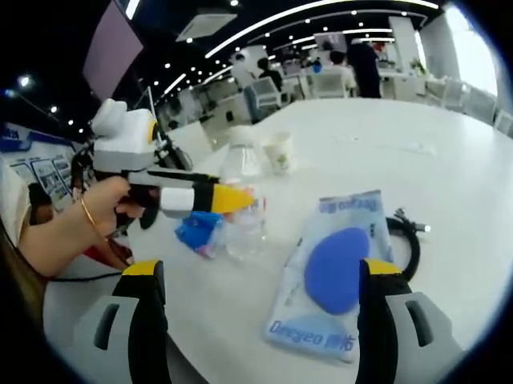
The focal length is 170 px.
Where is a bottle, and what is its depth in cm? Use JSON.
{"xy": [241, 170], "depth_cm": 18.0}
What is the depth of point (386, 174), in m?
0.269
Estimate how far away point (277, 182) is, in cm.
37.2
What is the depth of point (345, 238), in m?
0.190
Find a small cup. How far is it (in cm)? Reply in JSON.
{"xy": [278, 148], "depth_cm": 34.1}
